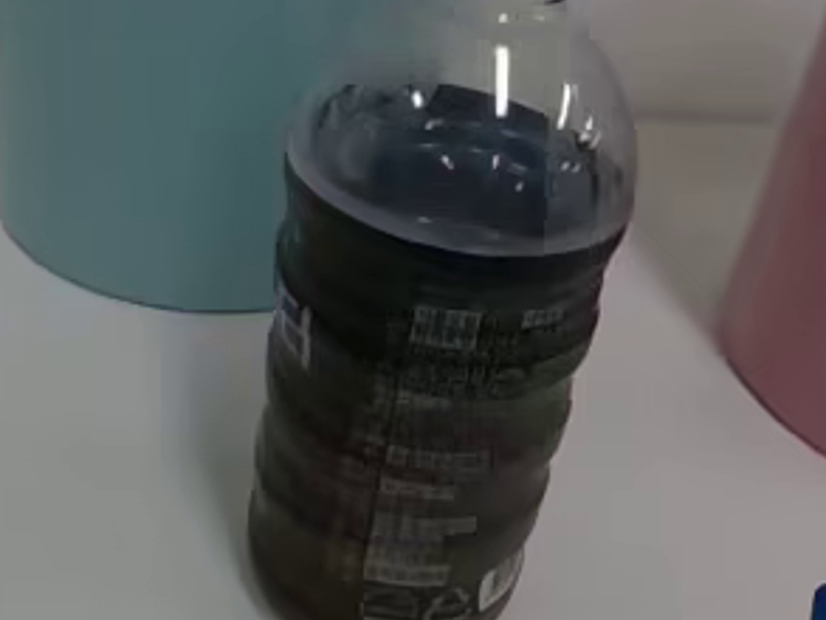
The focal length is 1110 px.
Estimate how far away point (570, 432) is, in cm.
34.7
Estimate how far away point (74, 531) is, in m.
0.28
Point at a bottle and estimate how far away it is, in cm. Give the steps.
Pixel: (444, 249)
Edges: (289, 187), (602, 283)
Apparent span = √((602 - 289)² + (283 - 187)²) = 327 px
Real span ≈ 6.2 cm
Distance = focal length × real span / apparent span = 1110 × 6.2 / 327 = 21.0 cm
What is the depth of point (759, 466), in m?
0.34
